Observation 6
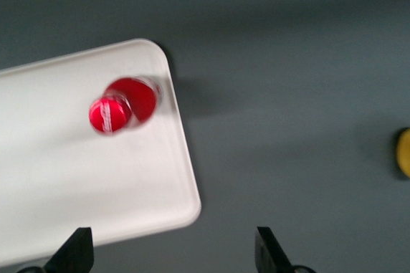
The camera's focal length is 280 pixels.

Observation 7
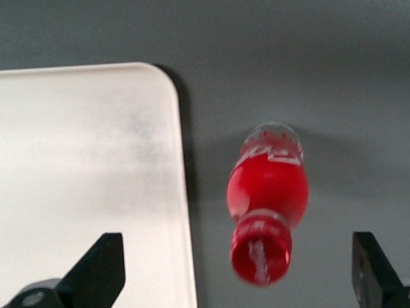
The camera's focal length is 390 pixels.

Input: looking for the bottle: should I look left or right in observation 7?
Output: right
